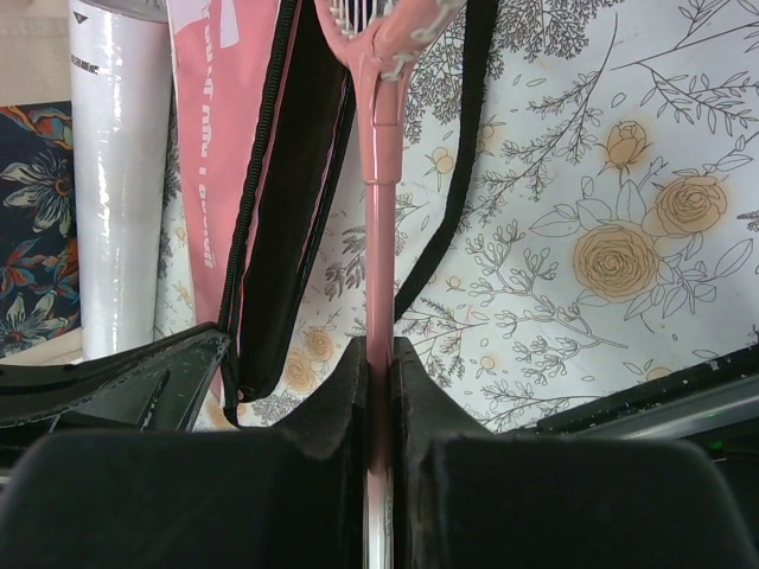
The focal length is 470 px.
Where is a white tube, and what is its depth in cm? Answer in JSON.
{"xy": [120, 36], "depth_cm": 29.2}
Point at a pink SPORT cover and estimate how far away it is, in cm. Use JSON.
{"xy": [219, 36], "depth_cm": 24.7}
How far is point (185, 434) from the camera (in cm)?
3.4
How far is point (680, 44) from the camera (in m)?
0.19
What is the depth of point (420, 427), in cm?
7.8
